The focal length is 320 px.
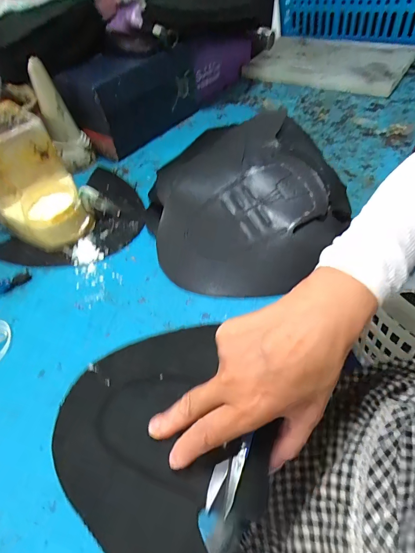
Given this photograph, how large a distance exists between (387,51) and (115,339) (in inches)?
28.75

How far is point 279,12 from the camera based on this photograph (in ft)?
2.334

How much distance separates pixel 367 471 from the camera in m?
0.271

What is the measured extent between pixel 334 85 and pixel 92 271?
1.845ft

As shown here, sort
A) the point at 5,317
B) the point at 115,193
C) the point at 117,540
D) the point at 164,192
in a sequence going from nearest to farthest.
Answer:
1. the point at 117,540
2. the point at 5,317
3. the point at 164,192
4. the point at 115,193

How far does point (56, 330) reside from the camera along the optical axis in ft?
1.080

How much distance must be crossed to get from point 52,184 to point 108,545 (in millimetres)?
382

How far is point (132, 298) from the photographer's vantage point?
34.6cm

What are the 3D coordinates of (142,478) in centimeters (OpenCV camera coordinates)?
(-4.8, 14.8, 23.8)

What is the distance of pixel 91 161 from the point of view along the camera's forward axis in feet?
1.729

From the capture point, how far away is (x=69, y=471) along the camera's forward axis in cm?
24.4

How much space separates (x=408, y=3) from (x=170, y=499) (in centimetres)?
92.8

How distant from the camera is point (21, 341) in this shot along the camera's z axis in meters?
0.324

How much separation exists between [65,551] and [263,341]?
7.64 inches

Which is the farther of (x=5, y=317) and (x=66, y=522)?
(x=5, y=317)

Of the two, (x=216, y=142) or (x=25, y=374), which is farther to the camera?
(x=216, y=142)

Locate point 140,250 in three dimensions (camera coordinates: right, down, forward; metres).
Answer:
(-0.081, -0.031, 0.387)

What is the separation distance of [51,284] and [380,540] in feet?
1.237

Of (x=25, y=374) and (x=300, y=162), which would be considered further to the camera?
(x=300, y=162)

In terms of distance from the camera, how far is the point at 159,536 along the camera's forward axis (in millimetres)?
218

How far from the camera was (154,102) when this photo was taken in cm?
53.4

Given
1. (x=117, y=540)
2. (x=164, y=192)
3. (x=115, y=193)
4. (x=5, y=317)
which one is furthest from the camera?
(x=115, y=193)

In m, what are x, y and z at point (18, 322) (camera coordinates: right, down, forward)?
(-0.197, 0.048, 0.337)
